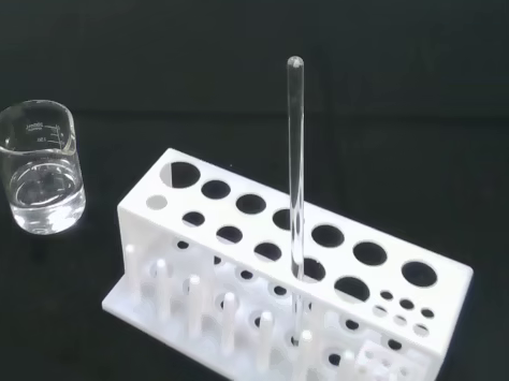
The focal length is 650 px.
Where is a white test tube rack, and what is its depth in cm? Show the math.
Location: (206, 238)
Endpoints: (121, 232), (442, 359)
Span in pixels = sqrt((442 - 121)^2 + (359 - 232)^2) = 345 px
True span ≈ 22.7 cm
Depth = focal length * true span / span in pixels = 650 * 22.7 / 345 = 42.8 cm
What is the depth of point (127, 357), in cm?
47.6
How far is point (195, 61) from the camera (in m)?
0.755
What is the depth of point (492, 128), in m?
0.652
